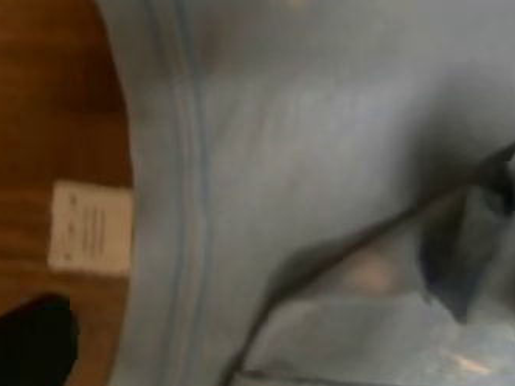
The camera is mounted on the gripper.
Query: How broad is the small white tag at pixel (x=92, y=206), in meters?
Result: The small white tag at pixel (x=92, y=206): about 0.023 m.
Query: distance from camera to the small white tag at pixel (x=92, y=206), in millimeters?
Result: Somewhere near 146 mm.
